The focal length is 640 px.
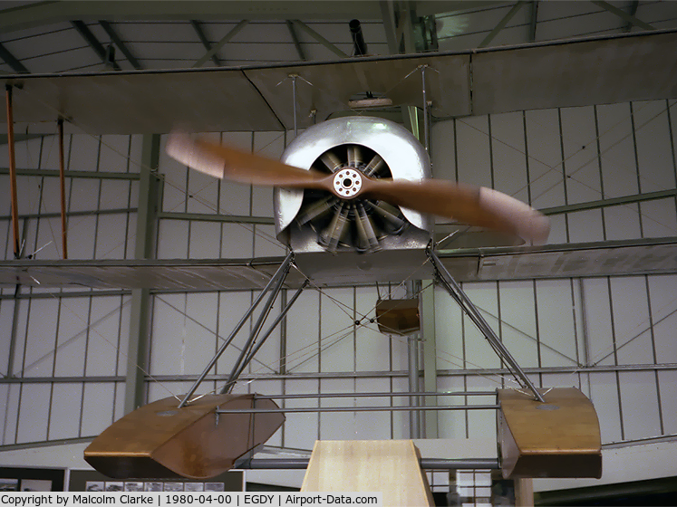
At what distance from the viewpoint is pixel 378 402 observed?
1436 cm

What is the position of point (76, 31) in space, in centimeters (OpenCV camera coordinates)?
(-574, -487, 1386)

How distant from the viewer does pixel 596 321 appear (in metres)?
14.2

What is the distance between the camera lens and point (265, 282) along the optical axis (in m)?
7.29

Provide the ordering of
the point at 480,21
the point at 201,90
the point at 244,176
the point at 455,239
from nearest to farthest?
the point at 244,176 < the point at 201,90 < the point at 455,239 < the point at 480,21

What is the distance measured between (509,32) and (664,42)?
876 cm

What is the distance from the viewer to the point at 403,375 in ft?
49.0

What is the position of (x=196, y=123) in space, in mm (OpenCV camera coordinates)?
(-1611, -1472, 7184)

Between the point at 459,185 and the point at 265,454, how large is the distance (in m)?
9.11

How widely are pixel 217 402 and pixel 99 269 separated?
2.36 m

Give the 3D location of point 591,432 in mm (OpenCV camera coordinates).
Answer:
(1541, 1092, 3906)

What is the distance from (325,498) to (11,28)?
34.8 ft

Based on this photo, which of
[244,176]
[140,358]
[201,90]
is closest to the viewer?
[244,176]

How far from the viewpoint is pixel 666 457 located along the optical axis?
8.32m

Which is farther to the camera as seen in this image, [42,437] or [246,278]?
[42,437]

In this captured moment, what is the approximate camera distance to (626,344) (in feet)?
45.7

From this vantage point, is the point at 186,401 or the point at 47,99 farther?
the point at 47,99

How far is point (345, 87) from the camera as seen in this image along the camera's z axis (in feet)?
20.8

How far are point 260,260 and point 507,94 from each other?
9.88 feet

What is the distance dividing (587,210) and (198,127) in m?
10.3

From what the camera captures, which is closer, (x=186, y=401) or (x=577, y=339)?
(x=186, y=401)

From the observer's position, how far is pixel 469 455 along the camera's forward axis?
8386 mm

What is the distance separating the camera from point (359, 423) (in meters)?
15.1
